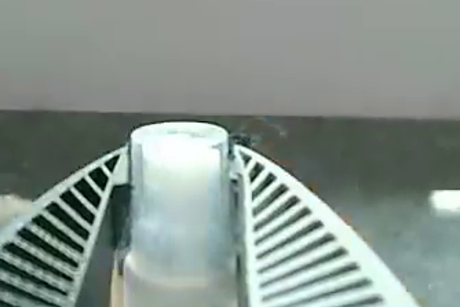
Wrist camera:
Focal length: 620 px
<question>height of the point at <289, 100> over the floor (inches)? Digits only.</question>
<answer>0.8</answer>
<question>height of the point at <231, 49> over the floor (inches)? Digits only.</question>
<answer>3.1</answer>
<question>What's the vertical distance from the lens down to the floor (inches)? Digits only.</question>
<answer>16.0</answer>
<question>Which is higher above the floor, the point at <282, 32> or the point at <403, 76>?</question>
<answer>point at <282, 32></answer>
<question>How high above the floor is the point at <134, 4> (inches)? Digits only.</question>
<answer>4.7</answer>
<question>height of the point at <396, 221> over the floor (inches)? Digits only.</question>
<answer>0.0</answer>
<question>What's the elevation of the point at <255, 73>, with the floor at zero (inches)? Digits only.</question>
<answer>2.0</answer>
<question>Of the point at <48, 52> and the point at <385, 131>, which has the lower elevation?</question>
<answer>point at <385, 131></answer>
